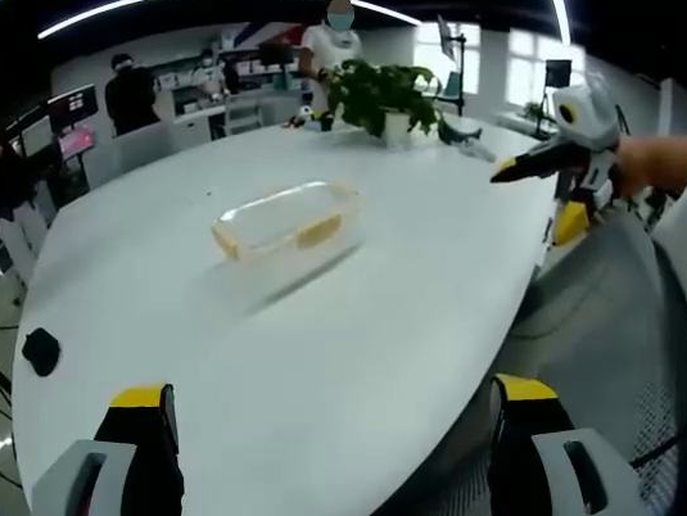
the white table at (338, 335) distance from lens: 27 centimeters
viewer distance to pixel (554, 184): 67 centimeters
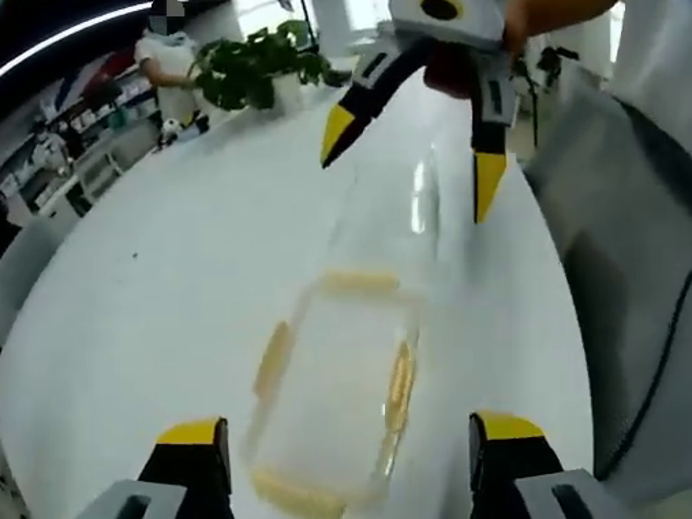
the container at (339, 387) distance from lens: 20 centimeters
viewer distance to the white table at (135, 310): 30 centimeters
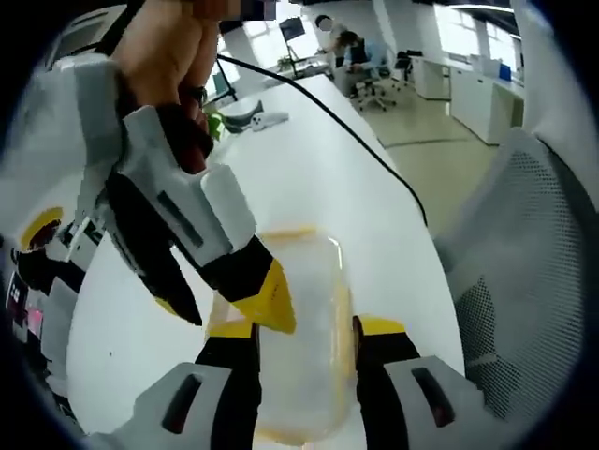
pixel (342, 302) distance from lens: 20 centimeters
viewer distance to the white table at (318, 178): 35 centimeters
